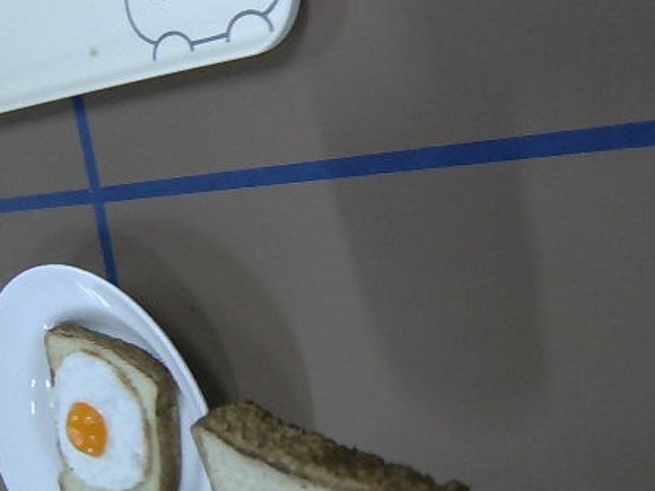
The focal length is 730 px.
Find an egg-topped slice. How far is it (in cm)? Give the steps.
Position in the image: (99, 414)
Opposite edges: (94, 353), (107, 488)
Size in pixels = sqrt((107 - 94)^2 + (488 - 353)^2) = 136 px
Actual size ≈ 8.8 cm
Depth = focal length * actual size / size in pixels = 730 * 8.8 / 136 = 47.2 cm
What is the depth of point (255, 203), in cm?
40.0
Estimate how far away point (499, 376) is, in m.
0.343
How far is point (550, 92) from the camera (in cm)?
30.8
